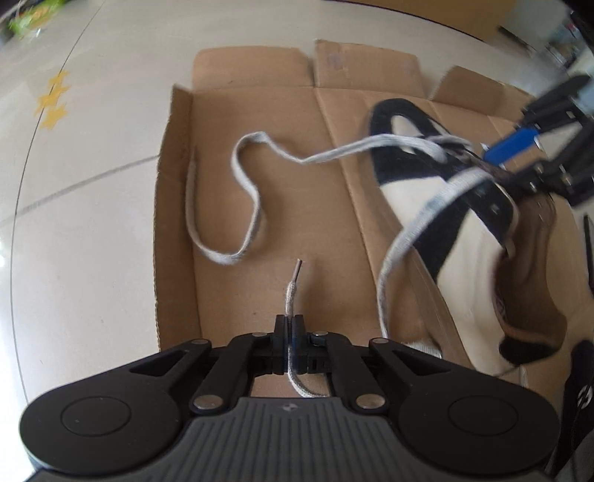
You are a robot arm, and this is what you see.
- What is the distance between the spot at pixel 129,77 and the grey shoelace at 289,299, measured point to point? Measure in millimetres. No need to be exact. Leave out the unit.
= 316
- Taking depth into account, what's the distance between the spot at pixel 426,73 and the spot at pixel 140,403? Measure in millimetres. No need to be exact. Leave out the unit.
= 455
- Out of the spot at pixel 426,73 and the grey shoelace at 289,299, which one is the farther away?
= spot at pixel 426,73
- How much distance separates the camera from the spot at pixel 140,403? Measure in millimetres. No need to be exact. Leave out the unit.
= 53
- Guess how far the spot at pixel 285,348 is from the lens. Measure in millimetres. No need to be exact. Leave out the unit.
= 112
- The spot at pixel 308,361 closer than the spot at pixel 362,159?
= Yes
